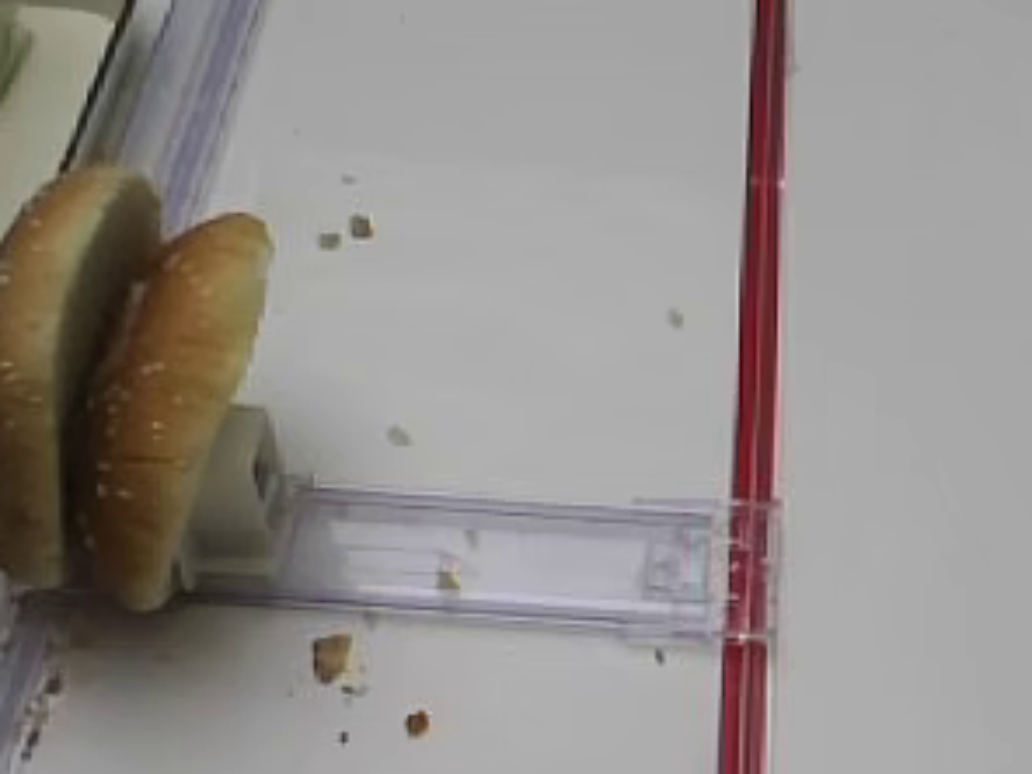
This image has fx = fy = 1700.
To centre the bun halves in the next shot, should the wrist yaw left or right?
left
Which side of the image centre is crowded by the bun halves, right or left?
left
